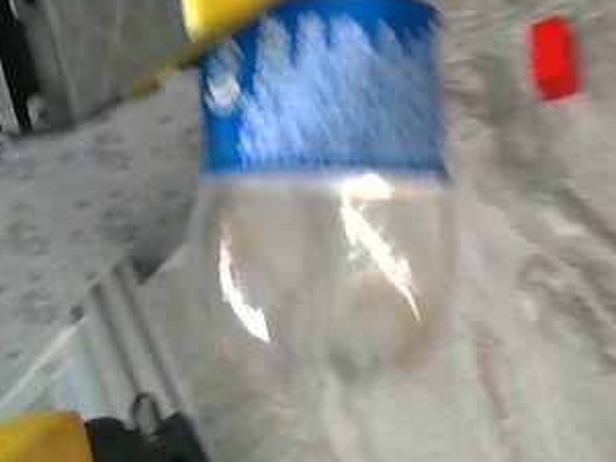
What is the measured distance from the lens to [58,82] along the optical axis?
0.562 feet

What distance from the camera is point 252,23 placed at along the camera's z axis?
0.173m

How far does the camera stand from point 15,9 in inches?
6.86

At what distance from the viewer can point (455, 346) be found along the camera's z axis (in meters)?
0.564

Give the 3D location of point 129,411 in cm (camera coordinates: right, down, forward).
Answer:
(-15.1, 15.3, 71.7)

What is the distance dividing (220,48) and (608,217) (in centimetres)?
42.6

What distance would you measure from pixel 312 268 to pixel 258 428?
0.479 m

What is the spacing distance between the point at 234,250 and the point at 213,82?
3.8 cm

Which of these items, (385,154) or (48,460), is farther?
(385,154)

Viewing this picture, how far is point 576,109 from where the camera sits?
591 mm

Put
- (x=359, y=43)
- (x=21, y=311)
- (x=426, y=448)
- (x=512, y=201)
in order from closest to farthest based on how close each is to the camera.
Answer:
(x=359, y=43) < (x=426, y=448) < (x=512, y=201) < (x=21, y=311)

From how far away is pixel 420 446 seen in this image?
54.6 cm

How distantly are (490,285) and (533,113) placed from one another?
146 mm

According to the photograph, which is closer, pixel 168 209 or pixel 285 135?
pixel 285 135

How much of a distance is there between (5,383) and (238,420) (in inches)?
13.08

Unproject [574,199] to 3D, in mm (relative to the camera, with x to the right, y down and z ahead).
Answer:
(189, -22, 557)

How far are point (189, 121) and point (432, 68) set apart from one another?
629 mm

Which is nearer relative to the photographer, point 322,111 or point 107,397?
point 322,111

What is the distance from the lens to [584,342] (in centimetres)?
50.9

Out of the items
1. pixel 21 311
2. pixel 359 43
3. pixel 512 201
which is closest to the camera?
pixel 359 43

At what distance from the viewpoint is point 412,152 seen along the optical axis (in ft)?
0.578

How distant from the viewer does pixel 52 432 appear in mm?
89

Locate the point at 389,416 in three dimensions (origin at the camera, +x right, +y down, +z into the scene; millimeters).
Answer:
(58, 128, 572)
